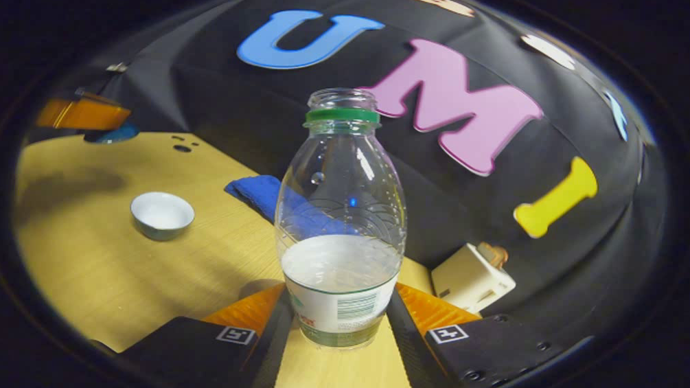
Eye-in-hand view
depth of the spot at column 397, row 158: 49 cm
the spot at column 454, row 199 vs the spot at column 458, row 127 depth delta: 8 cm
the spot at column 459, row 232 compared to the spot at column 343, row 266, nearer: the spot at column 343, row 266
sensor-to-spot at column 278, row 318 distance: 9 cm
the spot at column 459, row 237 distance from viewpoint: 53 cm
